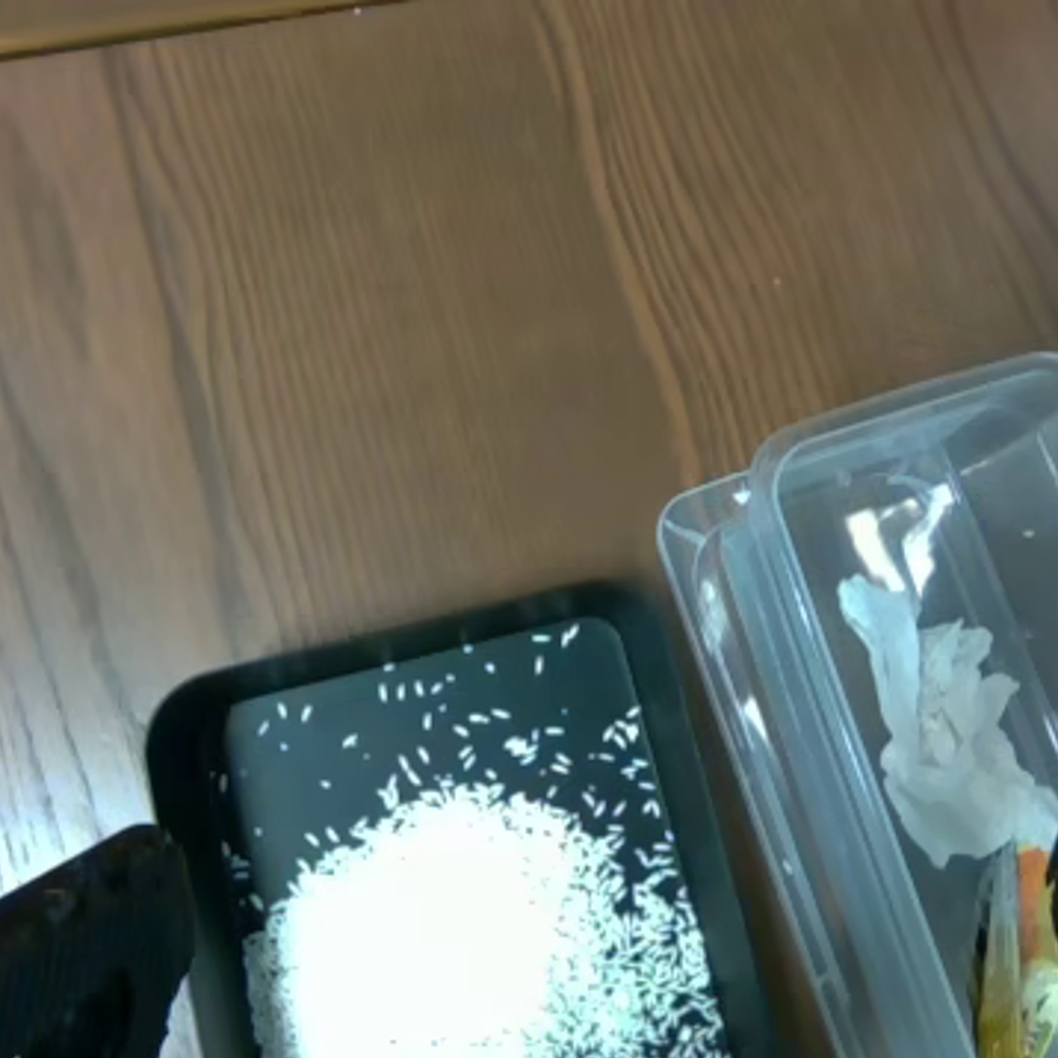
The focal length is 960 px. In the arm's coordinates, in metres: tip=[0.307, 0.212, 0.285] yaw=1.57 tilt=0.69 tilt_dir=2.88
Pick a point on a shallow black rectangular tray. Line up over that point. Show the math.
Shallow black rectangular tray: at (190, 763)
Where the gripper would land: (458, 767)
Error right in the image ≈ -0.100 m
Error up in the image ≈ 0.001 m
Image right, in the arm's axes = (cos(yaw), sin(yaw)) = (cos(1.57), sin(1.57)) = (0.001, 1.000)
Image up, in the arm's axes = (-sin(yaw), cos(yaw)) = (-1.000, 0.001)
Move = error right × image right + error up × image up = -0.100 × (0.001, 1.000) + 0.001 × (-1.000, 0.001) = (-0.001, -0.100) m
New position = tip + move = (0.307, 0.212) + (-0.001, -0.100) = (0.306, 0.112) m
Length of the move = √((-0.001)² + (-0.100)²) = 0.100 m
Lined up to begin with (within 0.02 m)? 0.100 ≥ 0.02, so no
